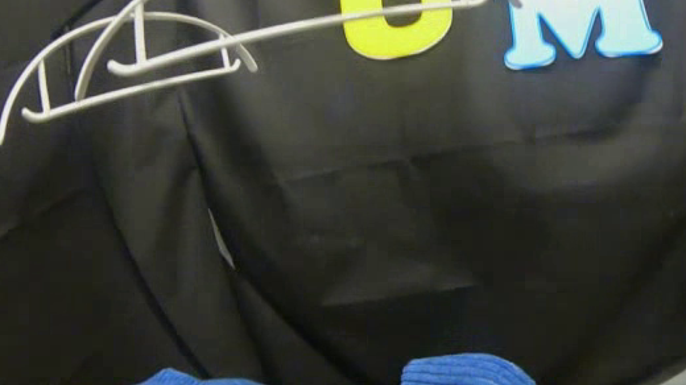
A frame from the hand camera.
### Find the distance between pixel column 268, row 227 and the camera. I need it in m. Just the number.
1.044

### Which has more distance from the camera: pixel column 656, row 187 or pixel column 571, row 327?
pixel column 571, row 327

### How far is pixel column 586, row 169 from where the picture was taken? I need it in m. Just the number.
0.737

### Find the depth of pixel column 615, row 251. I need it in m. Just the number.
0.732

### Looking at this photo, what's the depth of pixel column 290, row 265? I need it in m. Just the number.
1.031

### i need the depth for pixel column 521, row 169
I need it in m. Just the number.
0.794

